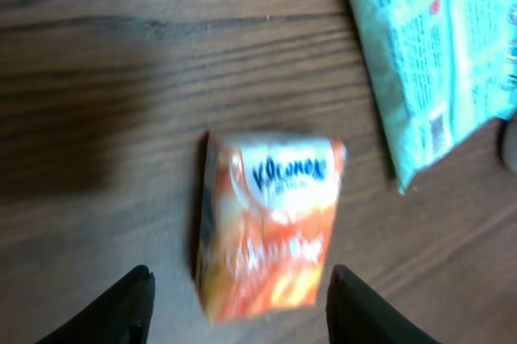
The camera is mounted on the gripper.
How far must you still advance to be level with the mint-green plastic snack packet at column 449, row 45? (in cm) 6.6
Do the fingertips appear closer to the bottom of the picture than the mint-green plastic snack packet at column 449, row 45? yes
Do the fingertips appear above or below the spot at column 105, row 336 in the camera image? above
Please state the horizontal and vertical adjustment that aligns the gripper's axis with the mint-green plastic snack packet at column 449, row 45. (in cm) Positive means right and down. [+8.9, -6.3]
